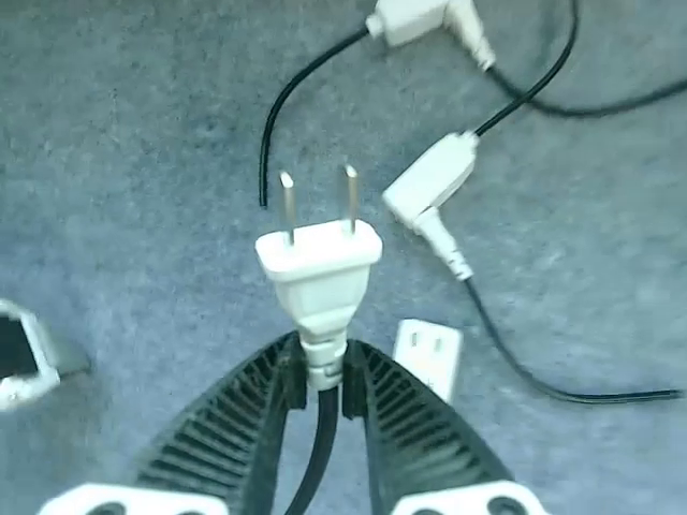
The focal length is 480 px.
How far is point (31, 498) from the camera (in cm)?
31.3
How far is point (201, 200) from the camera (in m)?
0.305
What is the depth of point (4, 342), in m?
0.238
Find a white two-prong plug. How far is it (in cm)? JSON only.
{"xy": [319, 263], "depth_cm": 10.5}
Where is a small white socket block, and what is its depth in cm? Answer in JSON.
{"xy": [429, 357], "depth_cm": 24.2}
